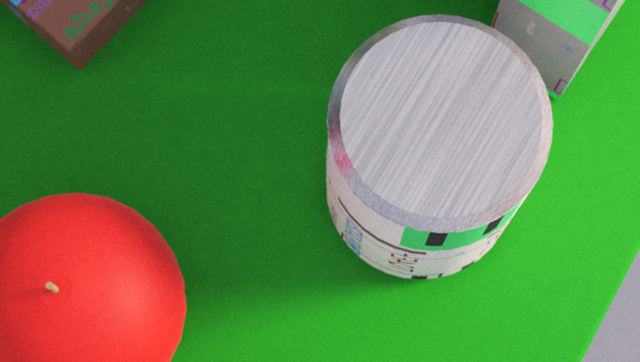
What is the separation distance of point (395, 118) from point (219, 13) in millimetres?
148

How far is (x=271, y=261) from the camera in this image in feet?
1.861

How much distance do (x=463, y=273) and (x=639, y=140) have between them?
0.090 metres

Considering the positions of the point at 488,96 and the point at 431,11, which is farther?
the point at 431,11

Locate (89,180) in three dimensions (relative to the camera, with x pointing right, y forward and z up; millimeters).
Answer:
(-93, 574, 0)

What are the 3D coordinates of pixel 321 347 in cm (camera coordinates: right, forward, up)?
(0.1, 56.0, -6.5)

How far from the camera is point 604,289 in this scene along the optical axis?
1.852ft

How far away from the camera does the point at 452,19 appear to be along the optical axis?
0.475m

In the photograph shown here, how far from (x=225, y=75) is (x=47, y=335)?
147 mm

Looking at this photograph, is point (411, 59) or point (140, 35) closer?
point (411, 59)

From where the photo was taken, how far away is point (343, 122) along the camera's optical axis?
46.6 centimetres

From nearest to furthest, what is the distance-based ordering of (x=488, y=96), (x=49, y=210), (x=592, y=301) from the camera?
(x=488, y=96) < (x=49, y=210) < (x=592, y=301)

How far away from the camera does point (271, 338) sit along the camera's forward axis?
56.0 cm

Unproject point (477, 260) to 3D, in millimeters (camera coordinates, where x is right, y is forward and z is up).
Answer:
(62, 567, -32)

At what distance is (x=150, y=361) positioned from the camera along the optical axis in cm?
50.6

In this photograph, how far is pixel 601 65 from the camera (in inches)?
23.01

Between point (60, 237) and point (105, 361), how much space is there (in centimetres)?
4.6

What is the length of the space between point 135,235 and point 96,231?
0.048 ft

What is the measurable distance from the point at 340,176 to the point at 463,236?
1.78 inches

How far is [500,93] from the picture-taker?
46.8 cm

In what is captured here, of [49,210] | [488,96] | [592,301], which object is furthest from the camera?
[592,301]

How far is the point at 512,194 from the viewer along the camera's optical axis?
1.513 ft
